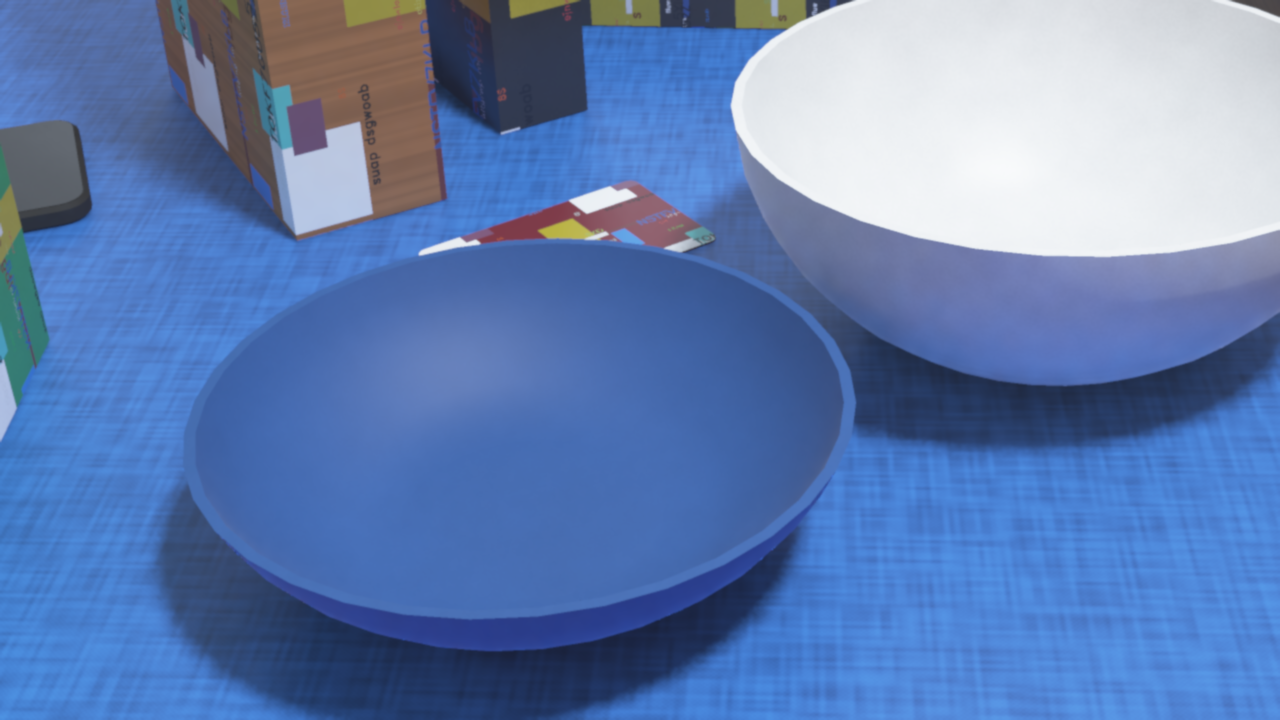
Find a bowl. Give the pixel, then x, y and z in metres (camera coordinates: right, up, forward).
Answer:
(520,440), at (-0.034, -0.023, 0.545)

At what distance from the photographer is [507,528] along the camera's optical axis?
511 millimetres

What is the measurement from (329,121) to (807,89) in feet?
0.52

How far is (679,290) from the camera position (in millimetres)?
555

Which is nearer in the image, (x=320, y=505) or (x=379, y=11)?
(x=320, y=505)

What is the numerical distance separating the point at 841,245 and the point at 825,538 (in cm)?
7.8

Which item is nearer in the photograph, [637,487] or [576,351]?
[637,487]

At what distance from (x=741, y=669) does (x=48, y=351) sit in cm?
26.3

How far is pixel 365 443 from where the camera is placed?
53.8 centimetres

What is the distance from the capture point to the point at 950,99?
0.64 meters

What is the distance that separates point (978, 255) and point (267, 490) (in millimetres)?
193

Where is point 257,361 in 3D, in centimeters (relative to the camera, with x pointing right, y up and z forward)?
(-10.4, 0.0, 52.7)

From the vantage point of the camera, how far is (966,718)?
44.9cm

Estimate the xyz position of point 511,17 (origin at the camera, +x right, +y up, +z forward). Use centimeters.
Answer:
(-4.6, 12.4, 69.8)

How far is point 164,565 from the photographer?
1.678 feet

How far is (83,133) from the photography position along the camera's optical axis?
739 millimetres

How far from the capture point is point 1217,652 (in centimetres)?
46.3

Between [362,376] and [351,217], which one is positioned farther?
[351,217]
